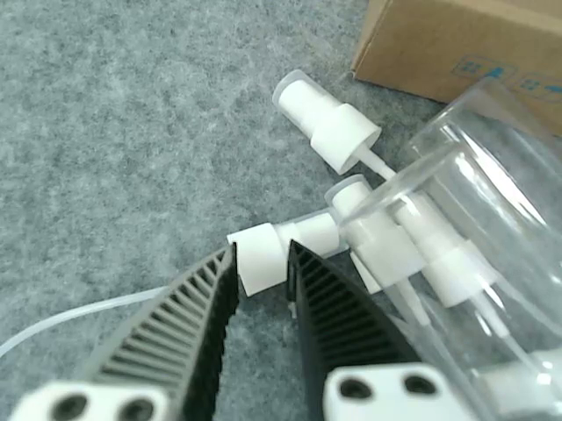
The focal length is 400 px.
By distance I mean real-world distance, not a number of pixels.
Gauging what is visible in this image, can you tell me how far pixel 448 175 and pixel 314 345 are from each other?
93mm

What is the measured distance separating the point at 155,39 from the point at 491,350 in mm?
188

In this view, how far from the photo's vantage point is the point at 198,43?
0.18 metres

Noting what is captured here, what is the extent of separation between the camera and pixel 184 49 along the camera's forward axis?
180 millimetres

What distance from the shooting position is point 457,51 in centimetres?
14.9

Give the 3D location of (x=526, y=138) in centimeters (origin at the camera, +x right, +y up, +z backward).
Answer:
(9.5, 3.0, -15.5)

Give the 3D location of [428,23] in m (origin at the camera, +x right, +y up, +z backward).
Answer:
(0.050, 0.066, -0.137)

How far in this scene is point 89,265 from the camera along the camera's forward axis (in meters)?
0.16

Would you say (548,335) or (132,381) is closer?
(132,381)

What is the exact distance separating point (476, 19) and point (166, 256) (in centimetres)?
14.3

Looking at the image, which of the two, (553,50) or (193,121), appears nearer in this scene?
(553,50)

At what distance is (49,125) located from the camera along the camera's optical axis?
172 millimetres

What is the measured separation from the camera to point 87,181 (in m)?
0.17

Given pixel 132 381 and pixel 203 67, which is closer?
pixel 132 381

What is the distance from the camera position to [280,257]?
0.15 metres

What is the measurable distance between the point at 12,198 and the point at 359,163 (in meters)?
0.15

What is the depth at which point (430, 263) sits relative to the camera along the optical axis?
0.14 metres
